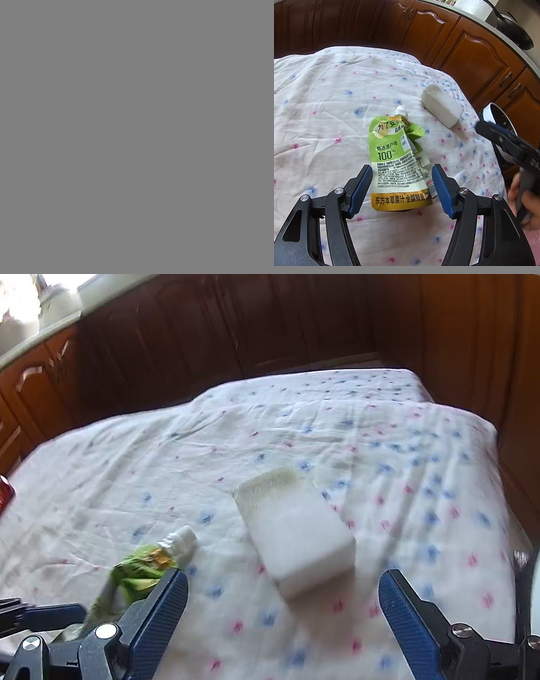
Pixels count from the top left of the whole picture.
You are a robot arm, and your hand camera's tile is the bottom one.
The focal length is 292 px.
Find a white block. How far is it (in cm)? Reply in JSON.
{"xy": [299, 533], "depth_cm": 15.6}
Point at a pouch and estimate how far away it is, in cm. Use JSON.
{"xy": [138, 576], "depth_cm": 17.0}
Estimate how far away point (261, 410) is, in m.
0.31
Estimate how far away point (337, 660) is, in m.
0.13
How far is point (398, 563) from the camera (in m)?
0.16
